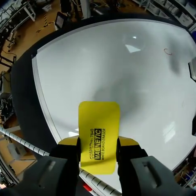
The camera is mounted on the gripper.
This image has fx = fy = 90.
Could you work out the distance between the yellow eraser near <99, 118> and the spot at <44, 55>? Measure in inches.
~8.6 inches
How far is the spot at <113, 170> from where the picture was taken? Measure in inches.
~3.2 inches
Can you tell how far the yellow eraser near <99, 118> is from the camera? Measure in inches.
~3.5 inches
